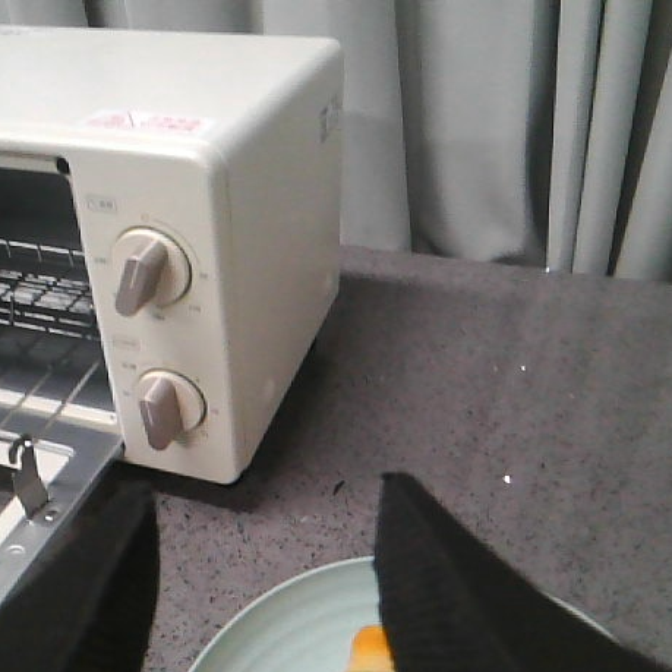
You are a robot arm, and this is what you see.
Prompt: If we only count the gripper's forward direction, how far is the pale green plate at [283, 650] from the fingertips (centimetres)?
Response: 14.4

